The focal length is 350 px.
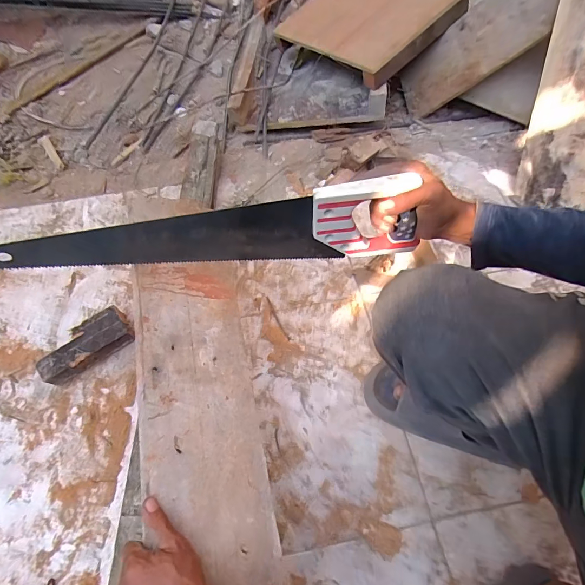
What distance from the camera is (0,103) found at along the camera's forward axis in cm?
106.0

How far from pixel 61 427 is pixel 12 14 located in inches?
59.33

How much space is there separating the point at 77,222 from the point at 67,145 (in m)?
0.35

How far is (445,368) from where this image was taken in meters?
0.30

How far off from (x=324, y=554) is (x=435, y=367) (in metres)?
0.42

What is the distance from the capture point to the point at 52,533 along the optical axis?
1.720 feet

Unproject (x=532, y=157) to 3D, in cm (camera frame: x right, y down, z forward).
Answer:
(51.8, -29.3, 77.8)

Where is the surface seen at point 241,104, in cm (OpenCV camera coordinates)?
(-14.4, -51.6, 95.6)

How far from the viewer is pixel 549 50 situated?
2.368ft

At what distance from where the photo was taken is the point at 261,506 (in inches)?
16.87

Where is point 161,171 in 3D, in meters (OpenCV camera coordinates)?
(-0.339, -0.310, 0.883)

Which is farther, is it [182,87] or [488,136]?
[182,87]

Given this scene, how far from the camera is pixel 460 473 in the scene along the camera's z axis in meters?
0.58

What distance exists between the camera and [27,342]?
2.164 ft

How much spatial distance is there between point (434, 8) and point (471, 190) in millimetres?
423

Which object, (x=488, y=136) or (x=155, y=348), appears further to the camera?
(x=488, y=136)

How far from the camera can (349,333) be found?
26.91 inches

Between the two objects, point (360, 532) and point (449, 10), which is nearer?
point (360, 532)

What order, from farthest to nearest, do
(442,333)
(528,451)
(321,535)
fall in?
(321,535), (528,451), (442,333)

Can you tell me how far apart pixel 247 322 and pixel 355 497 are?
1.179 feet

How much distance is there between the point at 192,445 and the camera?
16.99 inches

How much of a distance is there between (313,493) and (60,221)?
795 millimetres

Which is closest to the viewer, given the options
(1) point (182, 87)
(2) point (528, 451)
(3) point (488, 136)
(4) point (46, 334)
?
(2) point (528, 451)
